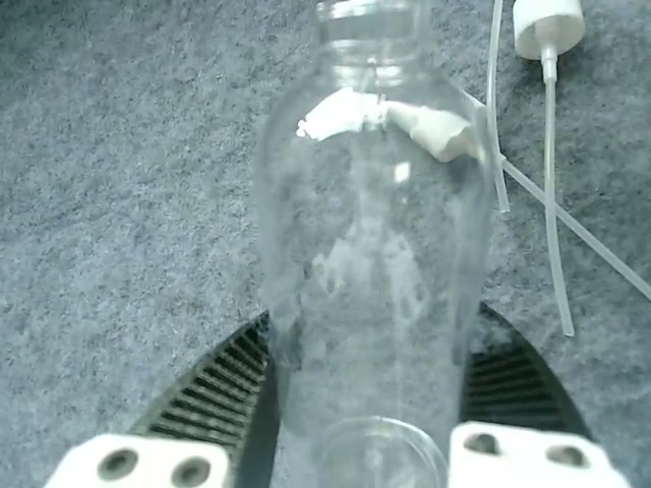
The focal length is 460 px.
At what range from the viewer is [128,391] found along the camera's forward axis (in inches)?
7.66

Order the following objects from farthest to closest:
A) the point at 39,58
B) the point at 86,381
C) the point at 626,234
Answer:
the point at 39,58, the point at 86,381, the point at 626,234

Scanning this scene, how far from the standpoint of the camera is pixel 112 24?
25.0cm

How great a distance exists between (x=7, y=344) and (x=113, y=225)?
3.03 inches

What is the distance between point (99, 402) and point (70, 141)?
132 mm

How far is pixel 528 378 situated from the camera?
0.096m

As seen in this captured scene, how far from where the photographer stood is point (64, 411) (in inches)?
7.95

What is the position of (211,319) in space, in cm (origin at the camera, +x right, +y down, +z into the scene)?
(-4.8, 3.1, 19.1)

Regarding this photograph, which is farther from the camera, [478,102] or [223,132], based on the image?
[223,132]

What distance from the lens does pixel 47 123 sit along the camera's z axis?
24.7cm

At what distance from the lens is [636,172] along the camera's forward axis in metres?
0.158

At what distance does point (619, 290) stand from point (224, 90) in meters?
0.181

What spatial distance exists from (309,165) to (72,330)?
0.133 meters

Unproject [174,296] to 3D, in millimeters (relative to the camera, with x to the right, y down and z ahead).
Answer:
(-65, 22, 199)

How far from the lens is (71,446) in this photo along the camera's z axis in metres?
0.197

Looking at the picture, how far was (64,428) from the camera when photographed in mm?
200

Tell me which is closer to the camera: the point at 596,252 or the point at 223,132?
the point at 596,252
